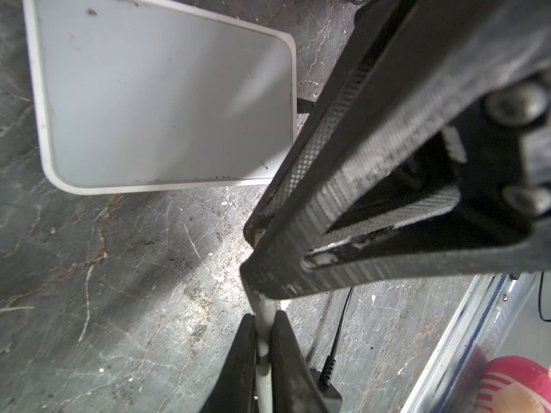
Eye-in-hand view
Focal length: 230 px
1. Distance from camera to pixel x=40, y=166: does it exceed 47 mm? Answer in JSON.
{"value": true}
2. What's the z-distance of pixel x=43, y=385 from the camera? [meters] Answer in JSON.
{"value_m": 0.097}
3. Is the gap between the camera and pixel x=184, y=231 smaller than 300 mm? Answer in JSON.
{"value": true}
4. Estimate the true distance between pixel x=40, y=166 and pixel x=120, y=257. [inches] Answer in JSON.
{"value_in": 1.9}
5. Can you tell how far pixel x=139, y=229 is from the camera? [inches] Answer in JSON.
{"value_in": 4.3}
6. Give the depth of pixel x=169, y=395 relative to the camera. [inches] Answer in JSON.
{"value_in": 4.9}
